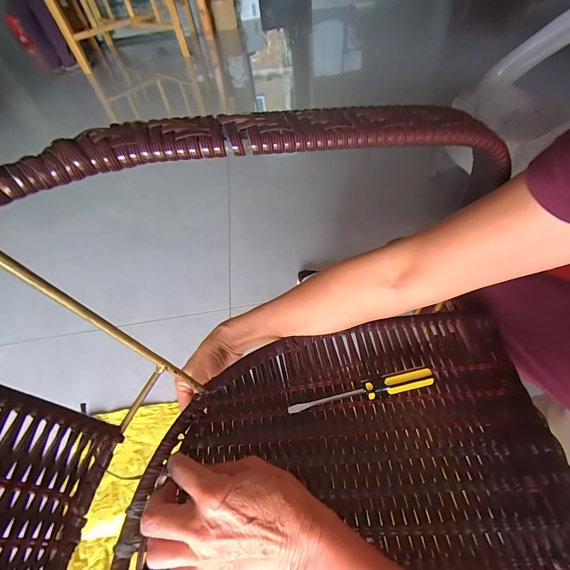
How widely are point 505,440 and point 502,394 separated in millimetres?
42

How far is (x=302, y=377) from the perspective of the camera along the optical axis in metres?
0.312

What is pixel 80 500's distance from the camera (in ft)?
0.644

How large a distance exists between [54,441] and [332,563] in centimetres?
19.6

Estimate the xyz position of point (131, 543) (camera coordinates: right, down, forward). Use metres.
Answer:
(-0.122, 0.205, 0.227)

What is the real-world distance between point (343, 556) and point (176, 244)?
1.029 meters

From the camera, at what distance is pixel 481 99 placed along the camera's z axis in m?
0.970

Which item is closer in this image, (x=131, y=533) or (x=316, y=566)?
(x=316, y=566)

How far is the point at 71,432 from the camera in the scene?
193 mm

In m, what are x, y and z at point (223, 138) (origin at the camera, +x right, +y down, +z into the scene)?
(-0.037, -0.088, 0.171)

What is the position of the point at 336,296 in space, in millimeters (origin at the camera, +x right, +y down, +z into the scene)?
(53, 12, 293)

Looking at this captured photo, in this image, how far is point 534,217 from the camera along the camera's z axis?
0.188 m

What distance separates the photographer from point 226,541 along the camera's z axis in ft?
0.638

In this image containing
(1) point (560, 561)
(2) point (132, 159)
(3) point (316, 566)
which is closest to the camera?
(2) point (132, 159)

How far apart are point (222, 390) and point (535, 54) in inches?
53.96

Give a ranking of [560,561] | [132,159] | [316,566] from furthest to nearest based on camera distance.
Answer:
[560,561], [316,566], [132,159]

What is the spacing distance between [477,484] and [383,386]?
0.104 m

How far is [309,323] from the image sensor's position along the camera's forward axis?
12.24 inches

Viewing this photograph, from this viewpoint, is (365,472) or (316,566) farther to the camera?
(365,472)

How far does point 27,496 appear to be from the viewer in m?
0.166

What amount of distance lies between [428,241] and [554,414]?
14.48 inches

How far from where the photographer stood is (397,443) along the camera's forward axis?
266mm
